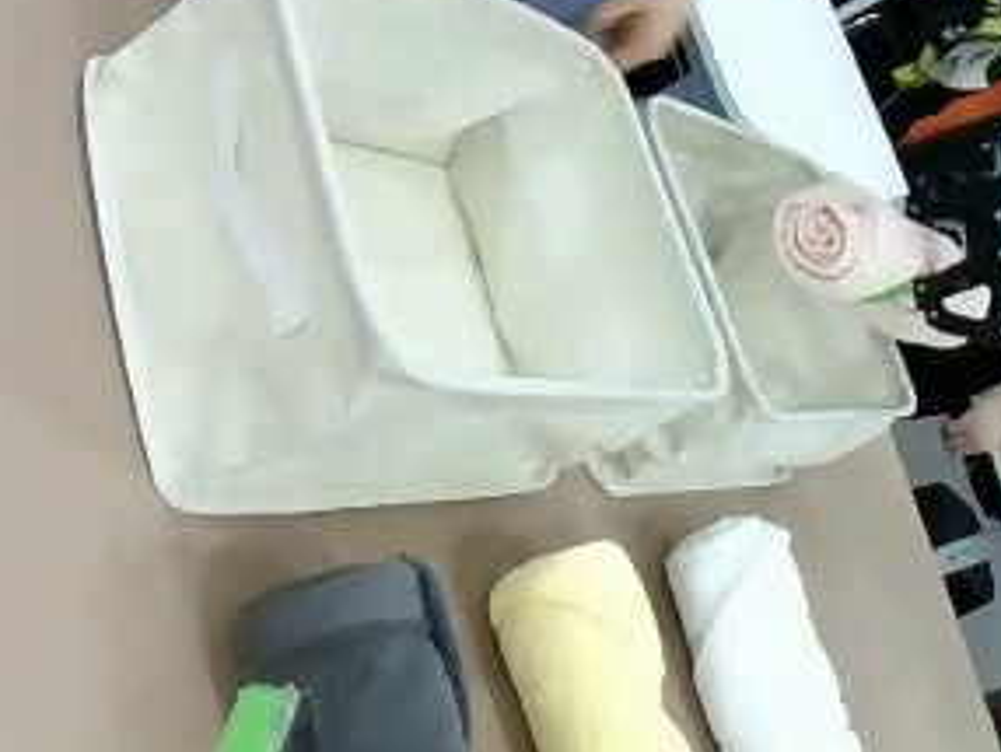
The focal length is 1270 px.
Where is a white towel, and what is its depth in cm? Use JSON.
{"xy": [764, 673], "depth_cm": 73.7}
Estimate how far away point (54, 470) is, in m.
0.44
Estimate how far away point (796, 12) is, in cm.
167.0
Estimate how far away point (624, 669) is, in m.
0.59
